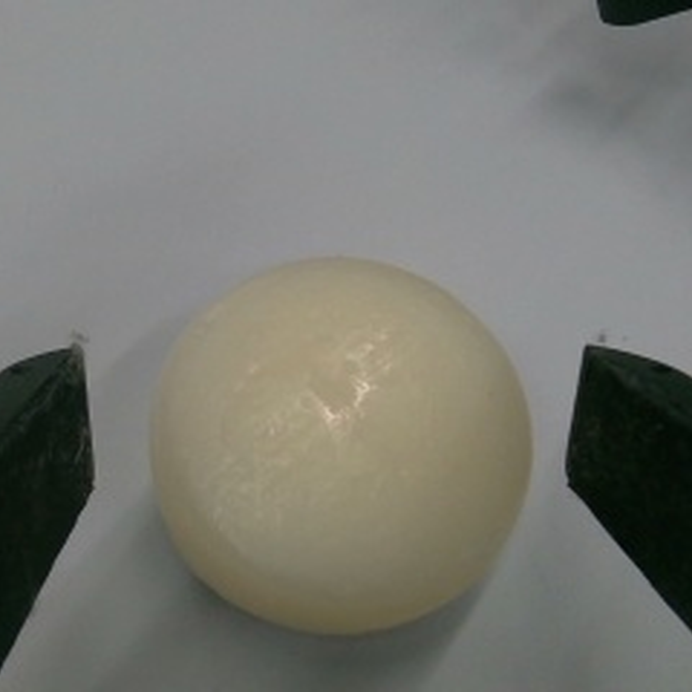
depth to the round cream soap at (344, 442)	9.9 cm
the round cream soap at (344, 442) grip opening	6.4 cm
